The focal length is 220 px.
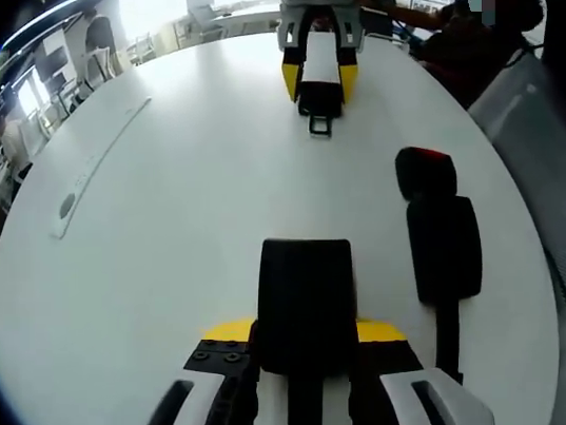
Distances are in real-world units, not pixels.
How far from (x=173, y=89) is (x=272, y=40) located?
310 mm

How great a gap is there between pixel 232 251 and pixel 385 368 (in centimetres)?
12.7

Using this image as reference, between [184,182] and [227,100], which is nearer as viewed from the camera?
[184,182]

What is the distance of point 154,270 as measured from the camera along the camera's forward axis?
0.155 meters

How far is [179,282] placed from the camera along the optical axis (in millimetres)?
149

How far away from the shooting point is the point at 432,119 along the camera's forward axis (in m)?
0.235

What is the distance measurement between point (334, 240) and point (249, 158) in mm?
129

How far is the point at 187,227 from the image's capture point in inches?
6.85

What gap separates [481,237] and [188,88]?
0.470m

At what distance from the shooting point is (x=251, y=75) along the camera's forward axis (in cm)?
32.6

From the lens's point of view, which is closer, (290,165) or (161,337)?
(161,337)

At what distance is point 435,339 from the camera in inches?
4.27

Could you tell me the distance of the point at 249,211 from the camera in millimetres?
177

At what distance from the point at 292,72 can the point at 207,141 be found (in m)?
0.126

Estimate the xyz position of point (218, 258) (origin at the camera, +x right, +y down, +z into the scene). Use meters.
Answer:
(-0.047, 0.034, 0.157)

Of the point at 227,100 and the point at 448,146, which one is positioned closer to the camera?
the point at 448,146

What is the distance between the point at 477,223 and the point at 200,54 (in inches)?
26.82

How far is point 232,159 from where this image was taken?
0.694 ft

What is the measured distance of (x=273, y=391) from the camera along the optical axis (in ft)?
0.344

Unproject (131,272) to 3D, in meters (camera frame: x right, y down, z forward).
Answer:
(-0.131, 0.051, 0.154)

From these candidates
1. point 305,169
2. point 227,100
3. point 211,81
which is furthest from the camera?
point 211,81

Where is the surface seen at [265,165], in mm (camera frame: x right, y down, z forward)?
(-17, -44, 203)

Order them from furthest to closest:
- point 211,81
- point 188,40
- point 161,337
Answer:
point 188,40, point 211,81, point 161,337
